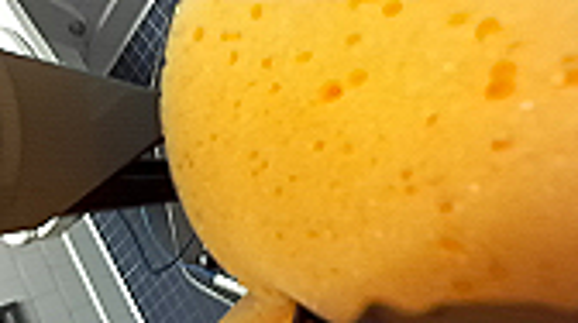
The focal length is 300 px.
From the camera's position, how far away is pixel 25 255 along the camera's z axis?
3.243ft

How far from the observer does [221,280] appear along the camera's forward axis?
466mm

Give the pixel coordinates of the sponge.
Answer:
(369,156)
